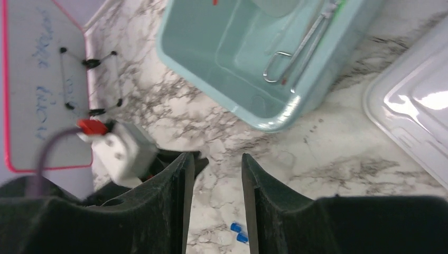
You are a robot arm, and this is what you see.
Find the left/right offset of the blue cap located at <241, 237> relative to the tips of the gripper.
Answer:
3.3 centimetres right
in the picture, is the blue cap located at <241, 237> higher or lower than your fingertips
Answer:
lower
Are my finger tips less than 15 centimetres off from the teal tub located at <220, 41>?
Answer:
no
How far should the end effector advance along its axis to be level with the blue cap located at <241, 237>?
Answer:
2.6 centimetres
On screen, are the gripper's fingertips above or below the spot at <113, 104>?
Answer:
below
